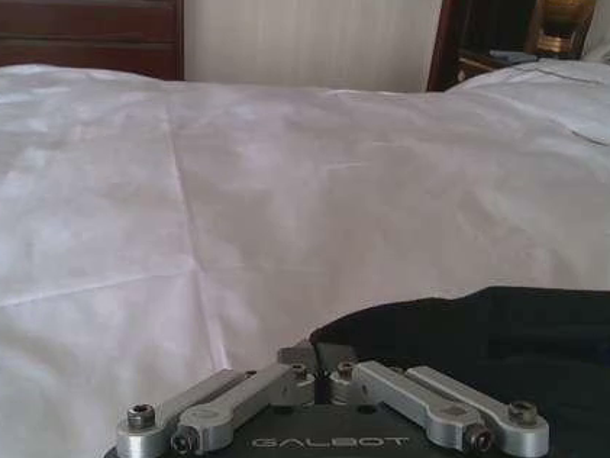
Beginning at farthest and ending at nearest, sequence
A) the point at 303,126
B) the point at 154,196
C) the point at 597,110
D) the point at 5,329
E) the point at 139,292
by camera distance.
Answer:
the point at 597,110
the point at 303,126
the point at 154,196
the point at 139,292
the point at 5,329

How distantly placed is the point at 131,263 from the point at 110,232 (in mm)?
66

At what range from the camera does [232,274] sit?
0.51 m

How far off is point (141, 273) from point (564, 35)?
2224mm

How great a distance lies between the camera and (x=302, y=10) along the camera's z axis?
125.46 inches

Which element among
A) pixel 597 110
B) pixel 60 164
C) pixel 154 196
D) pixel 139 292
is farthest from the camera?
pixel 597 110

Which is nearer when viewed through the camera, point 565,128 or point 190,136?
point 190,136

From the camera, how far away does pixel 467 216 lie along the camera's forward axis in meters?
0.69

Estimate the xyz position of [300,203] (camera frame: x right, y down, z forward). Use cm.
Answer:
(-0.5, -3.0, 67.6)

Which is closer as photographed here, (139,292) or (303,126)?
(139,292)

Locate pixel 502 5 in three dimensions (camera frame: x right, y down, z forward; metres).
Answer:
(1.131, -1.288, 3.303)

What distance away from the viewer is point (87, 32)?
8.039 ft

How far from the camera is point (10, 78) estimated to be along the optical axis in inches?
42.16

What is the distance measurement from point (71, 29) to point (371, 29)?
171.6cm

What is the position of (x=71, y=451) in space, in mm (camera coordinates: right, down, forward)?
(-136, 130, 326)

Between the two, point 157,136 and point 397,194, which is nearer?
point 397,194

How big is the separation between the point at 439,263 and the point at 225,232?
0.22 meters

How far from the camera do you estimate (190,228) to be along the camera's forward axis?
1.894ft

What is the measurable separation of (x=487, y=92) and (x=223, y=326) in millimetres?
1223

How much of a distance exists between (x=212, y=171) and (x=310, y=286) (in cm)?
28.0

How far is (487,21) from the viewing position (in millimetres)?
3372

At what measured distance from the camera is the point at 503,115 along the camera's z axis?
1243 mm

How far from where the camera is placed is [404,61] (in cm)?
351.3
